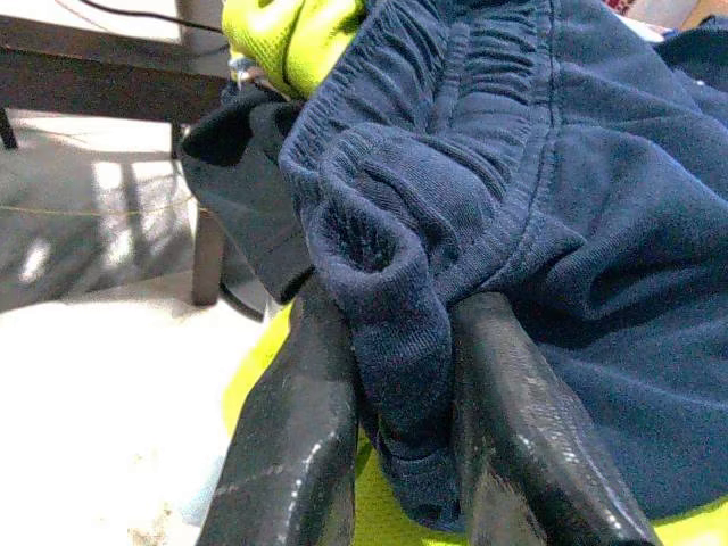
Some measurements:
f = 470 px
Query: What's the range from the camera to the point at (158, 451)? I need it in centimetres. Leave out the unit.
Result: 63.6
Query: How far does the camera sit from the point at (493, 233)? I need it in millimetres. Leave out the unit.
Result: 88
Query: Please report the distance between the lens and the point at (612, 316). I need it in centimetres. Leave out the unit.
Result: 10.2
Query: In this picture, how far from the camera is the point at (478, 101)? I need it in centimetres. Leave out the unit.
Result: 13.2
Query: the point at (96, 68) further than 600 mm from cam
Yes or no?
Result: No
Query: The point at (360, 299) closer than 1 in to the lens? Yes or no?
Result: No
